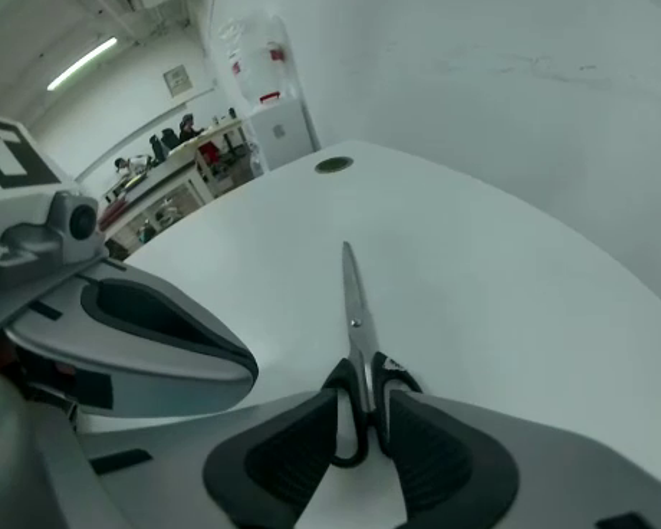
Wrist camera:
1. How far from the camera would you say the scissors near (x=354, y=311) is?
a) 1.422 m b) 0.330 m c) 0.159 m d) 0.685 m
c)
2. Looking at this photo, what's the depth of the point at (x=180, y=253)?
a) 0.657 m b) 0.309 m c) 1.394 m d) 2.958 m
b)
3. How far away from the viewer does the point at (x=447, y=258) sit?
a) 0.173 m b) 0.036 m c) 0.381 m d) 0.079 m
a)
